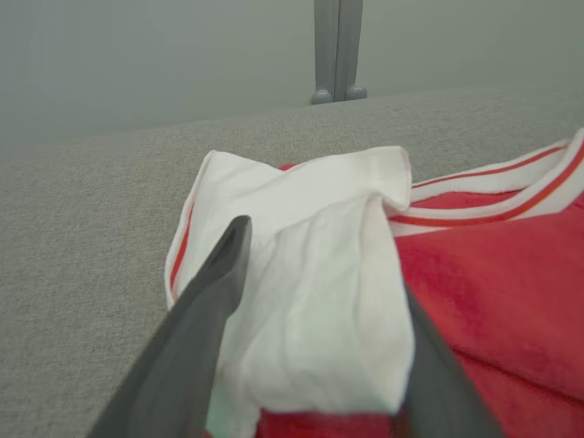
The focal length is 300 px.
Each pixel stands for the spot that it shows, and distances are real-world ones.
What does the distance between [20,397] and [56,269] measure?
6.5 cm

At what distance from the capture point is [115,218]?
18.3 centimetres

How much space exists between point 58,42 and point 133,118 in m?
0.149

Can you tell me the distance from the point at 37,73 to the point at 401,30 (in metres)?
0.598

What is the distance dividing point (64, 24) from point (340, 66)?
1.421 ft

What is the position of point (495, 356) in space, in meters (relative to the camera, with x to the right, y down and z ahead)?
(0.057, 0.039, 0.083)

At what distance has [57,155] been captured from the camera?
25.1 cm

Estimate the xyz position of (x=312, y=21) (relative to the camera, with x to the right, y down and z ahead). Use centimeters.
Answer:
(3.3, -31.6, 45.7)

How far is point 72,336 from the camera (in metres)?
0.136

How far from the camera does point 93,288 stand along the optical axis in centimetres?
15.2

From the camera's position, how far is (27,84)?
1.454ft

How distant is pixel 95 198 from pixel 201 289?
169 millimetres

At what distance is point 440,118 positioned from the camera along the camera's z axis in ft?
0.780

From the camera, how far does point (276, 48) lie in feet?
1.564

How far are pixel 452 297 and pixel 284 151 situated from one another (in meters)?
0.156

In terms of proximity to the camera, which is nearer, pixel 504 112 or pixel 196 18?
pixel 504 112

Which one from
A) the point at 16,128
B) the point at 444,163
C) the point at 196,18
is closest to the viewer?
the point at 444,163

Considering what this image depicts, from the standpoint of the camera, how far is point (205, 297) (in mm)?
75

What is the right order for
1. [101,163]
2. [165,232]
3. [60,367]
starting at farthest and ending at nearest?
[101,163]
[165,232]
[60,367]

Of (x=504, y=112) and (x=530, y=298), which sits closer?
(x=530, y=298)

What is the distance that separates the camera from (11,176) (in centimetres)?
23.1

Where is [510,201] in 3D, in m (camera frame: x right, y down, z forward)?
(0.096, -0.008, 0.128)

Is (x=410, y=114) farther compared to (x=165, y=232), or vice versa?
(x=410, y=114)
